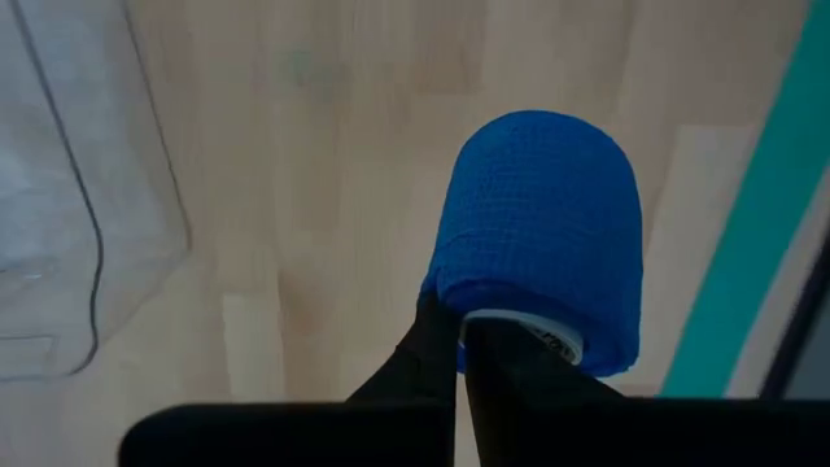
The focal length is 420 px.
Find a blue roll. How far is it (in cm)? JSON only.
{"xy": [537, 254], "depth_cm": 8.8}
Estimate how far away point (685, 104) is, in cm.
26.2
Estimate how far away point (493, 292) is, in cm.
8.9
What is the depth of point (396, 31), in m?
0.248
